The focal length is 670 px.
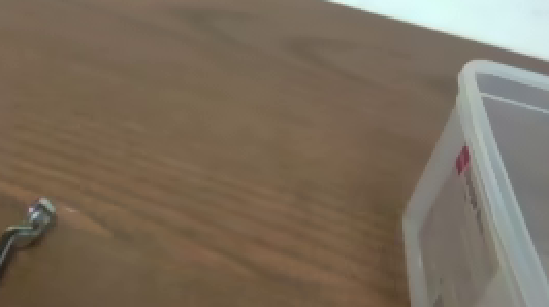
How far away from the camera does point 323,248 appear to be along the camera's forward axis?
1.191 feet

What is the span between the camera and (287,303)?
0.326m

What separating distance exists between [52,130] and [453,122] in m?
0.211

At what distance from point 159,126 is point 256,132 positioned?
0.205 ft

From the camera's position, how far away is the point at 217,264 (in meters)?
0.330

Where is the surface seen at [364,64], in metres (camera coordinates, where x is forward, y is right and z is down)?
(0.539, 0.066, -0.068)

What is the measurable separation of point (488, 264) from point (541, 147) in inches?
5.18

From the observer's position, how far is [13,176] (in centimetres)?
32.9

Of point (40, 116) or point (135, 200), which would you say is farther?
point (40, 116)

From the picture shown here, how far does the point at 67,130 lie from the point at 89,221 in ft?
0.233

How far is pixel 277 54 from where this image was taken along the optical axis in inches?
20.10

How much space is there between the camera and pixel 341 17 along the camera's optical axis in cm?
59.6

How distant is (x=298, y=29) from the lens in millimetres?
551

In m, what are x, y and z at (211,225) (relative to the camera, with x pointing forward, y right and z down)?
(0.350, -0.034, 0.038)

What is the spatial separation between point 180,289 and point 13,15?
25.0 centimetres

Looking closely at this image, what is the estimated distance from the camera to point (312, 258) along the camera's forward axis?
1.165 ft

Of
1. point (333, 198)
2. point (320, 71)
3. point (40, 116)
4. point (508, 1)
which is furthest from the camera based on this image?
point (508, 1)

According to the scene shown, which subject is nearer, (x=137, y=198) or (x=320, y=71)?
(x=137, y=198)

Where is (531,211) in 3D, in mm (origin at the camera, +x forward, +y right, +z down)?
(407, 141, 33)

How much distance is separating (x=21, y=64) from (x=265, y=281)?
208mm

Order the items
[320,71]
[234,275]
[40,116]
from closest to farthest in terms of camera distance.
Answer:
[234,275] → [40,116] → [320,71]

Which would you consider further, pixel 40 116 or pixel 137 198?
pixel 40 116

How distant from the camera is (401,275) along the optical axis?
0.367 meters
